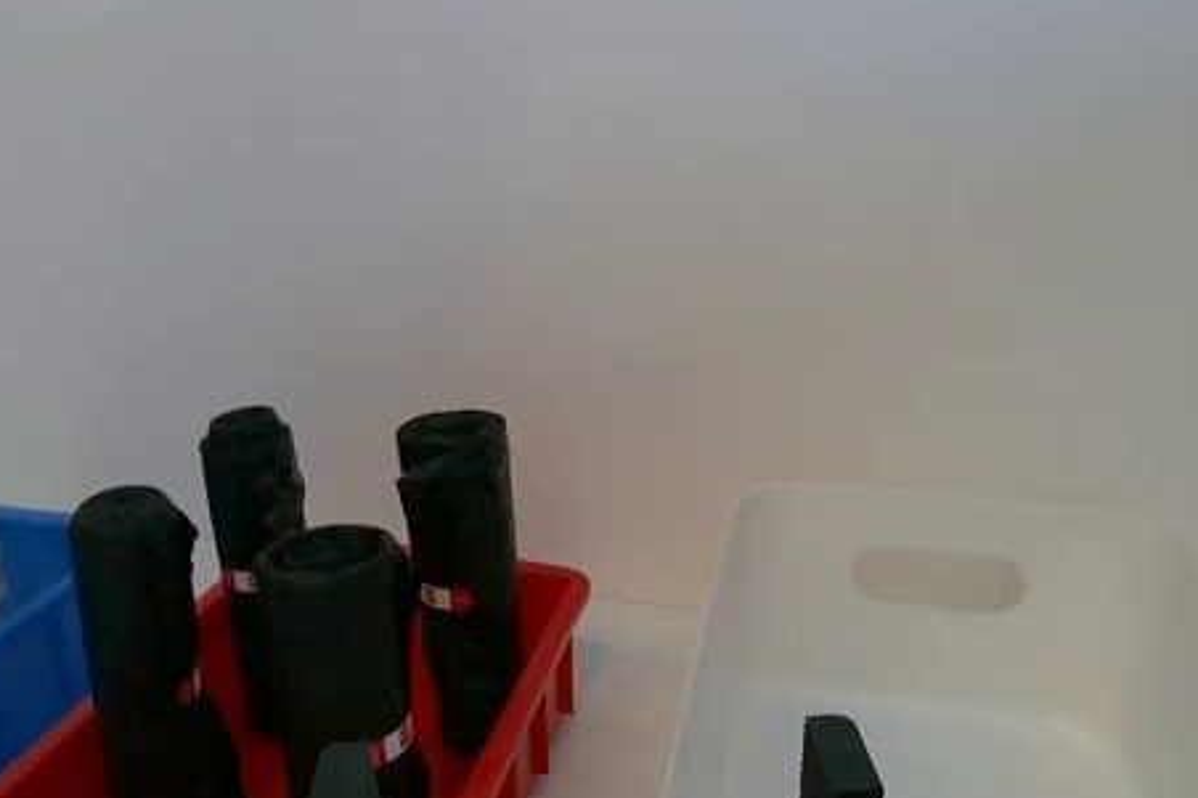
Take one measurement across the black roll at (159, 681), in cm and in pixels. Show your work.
Physical size ≈ 3.6 cm
Opposite edges: (93, 694), (197, 674)
Apparent size = √((197 - 93)² + (694 - 674)²) = 106 px
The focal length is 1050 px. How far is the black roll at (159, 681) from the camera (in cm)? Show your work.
Depth = focal length · physical size / apparent size = 1050 · 3.6 / 106 = 35.7 cm
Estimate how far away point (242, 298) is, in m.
0.626
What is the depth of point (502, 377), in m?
0.598
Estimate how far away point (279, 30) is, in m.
0.558
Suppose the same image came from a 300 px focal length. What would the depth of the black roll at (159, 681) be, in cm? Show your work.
Depth = focal length · physical size / apparent size = 300 · 3.6 / 106 = 10.2 cm
